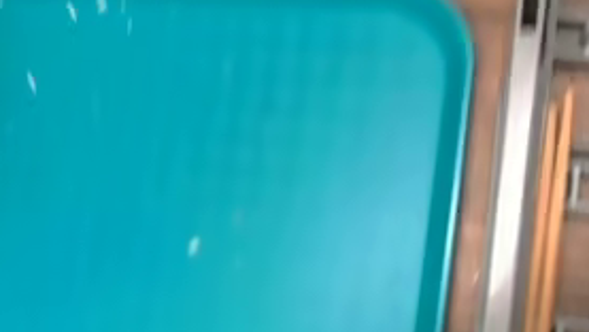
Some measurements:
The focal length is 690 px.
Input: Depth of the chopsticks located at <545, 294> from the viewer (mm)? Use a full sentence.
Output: The estimated depth of the chopsticks located at <545, 294> from the camera is 296 mm.
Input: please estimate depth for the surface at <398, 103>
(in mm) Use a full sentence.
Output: The surface at <398, 103> lies at roughly 357 mm from the camera.
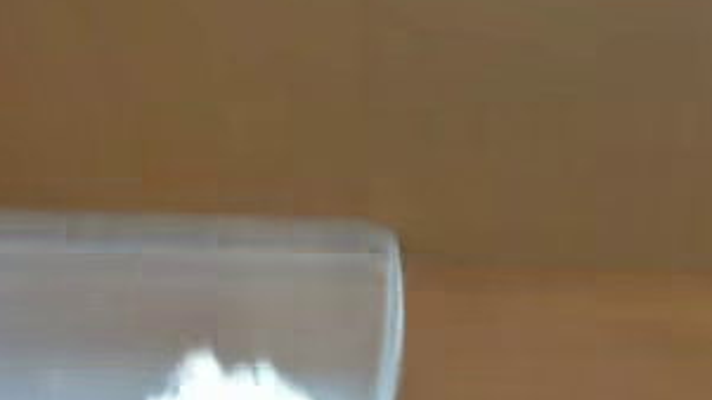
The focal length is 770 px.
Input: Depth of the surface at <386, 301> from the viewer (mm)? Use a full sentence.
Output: The estimated depth of the surface at <386, 301> from the camera is 432 mm.
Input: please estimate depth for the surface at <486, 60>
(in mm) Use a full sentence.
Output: The surface at <486, 60> lies at roughly 587 mm from the camera.
